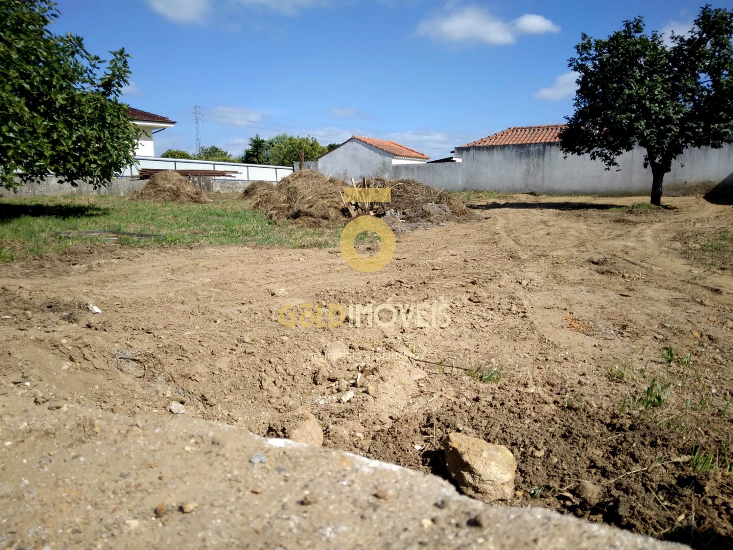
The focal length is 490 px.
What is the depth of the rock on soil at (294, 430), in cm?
335.7
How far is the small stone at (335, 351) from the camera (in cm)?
448.0
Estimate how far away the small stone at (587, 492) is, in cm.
281.4
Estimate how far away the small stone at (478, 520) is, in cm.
210.2
